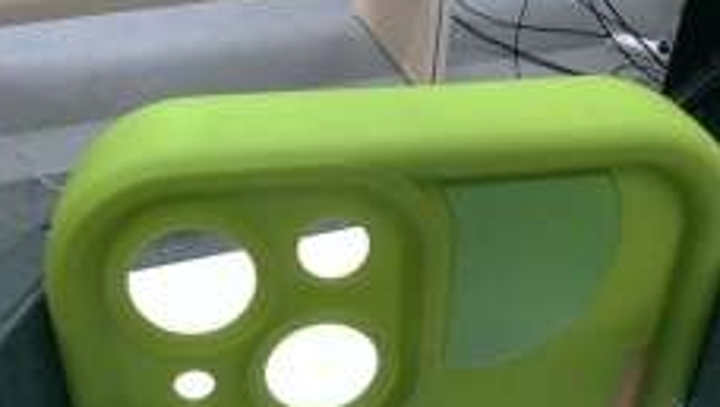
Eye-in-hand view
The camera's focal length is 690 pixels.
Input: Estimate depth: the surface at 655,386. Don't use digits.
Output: three inches
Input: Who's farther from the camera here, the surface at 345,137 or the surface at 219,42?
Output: the surface at 219,42
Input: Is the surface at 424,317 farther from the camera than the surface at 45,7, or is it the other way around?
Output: the surface at 45,7
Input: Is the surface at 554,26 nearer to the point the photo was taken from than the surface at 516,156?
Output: no
